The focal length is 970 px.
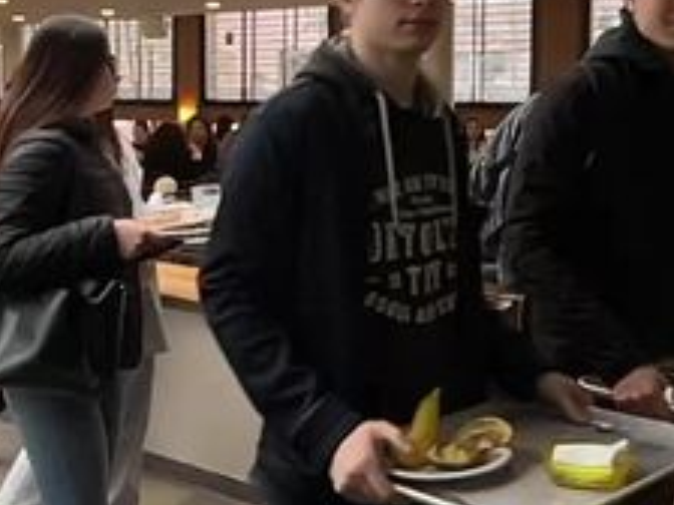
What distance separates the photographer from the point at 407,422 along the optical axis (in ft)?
4.24

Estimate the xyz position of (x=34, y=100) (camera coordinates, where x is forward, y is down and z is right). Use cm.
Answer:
(188, -30, -61)

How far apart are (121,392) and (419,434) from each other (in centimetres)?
137

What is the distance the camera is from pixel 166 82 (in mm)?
18148

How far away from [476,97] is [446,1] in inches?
576

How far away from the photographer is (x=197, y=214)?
236cm

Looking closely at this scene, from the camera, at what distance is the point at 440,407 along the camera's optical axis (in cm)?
134

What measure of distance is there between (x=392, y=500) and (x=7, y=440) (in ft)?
9.71

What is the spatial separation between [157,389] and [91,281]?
184 centimetres

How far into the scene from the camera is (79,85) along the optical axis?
6.19 feet

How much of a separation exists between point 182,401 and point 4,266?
1826 mm

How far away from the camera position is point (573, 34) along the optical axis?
47.3 ft

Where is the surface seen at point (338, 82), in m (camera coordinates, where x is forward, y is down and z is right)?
(1.26, -0.22, 0.00)

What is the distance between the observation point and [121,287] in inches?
73.1

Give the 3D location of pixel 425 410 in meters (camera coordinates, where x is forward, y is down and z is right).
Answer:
(1.16, 0.18, 0.10)

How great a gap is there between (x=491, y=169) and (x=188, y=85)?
15.3 metres

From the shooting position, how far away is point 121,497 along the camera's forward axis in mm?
2683

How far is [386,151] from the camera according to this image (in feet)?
4.21
